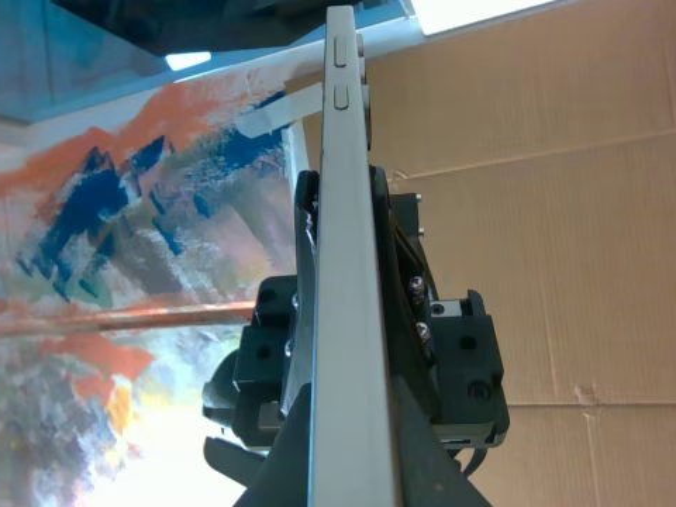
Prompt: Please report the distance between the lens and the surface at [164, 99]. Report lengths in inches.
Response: 37.8 inches

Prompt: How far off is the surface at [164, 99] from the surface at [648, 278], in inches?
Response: 37.1 inches

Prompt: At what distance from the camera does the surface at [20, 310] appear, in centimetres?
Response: 113.1 centimetres

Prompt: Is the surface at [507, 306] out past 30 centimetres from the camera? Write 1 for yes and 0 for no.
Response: 1

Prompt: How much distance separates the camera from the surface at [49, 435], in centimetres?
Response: 111.3 centimetres

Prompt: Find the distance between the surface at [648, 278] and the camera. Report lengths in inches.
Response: 25.8 inches

